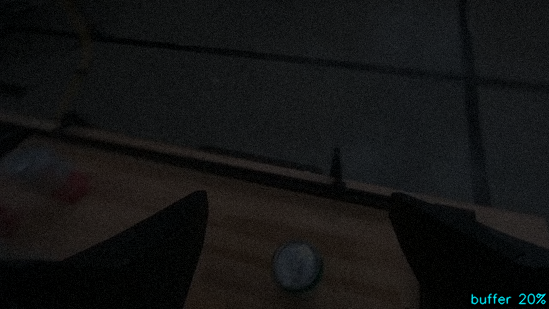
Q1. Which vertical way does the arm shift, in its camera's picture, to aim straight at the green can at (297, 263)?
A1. Down.

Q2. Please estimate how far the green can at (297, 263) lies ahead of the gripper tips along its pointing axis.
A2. ~16.5 centimeters.

